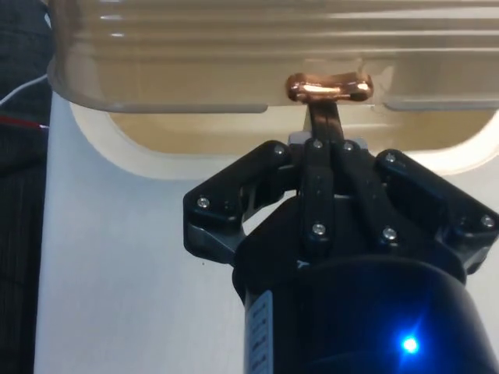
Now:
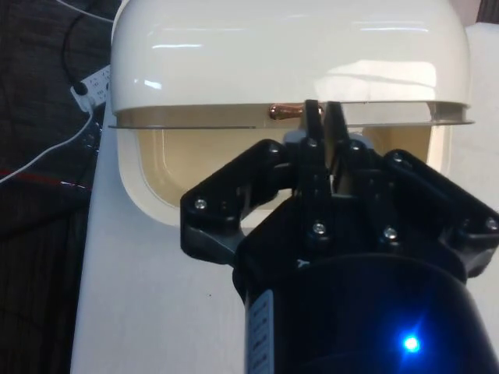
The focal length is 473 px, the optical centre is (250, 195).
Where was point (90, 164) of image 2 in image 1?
hidden
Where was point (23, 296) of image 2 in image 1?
[1, 251]
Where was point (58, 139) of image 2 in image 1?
[33, 76]
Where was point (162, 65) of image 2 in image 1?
out of view
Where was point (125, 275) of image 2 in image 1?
[93, 243]
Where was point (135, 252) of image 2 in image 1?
[105, 214]
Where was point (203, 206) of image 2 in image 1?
moved
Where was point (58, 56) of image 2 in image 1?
out of view
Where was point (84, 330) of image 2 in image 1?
[45, 308]
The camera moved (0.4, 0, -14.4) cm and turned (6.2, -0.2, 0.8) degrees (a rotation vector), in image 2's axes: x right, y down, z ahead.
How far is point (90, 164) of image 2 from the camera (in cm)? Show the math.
In image 1: hidden, so can't triangulate
Depth ≈ 144.5 cm
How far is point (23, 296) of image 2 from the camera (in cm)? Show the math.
In image 1: (1, 251)
Lens distortion: small
Corrected for the turn = (1, 251) rotated by (-6.2, 0.2, -0.8) degrees = (-1, 307)
Parallax in x = -1 − 23 = -24 px
Pixels from centre = -1 − 250 = -251 px
Depth = (focal length × move right − pixels from centre × move ahead) / parallax = (473 × 0.4 − (-251) × (-14.4)) / (-24) = (189.2 − 3614.4) / (-24) = -3425.2 / (-24) = 142.7 cm
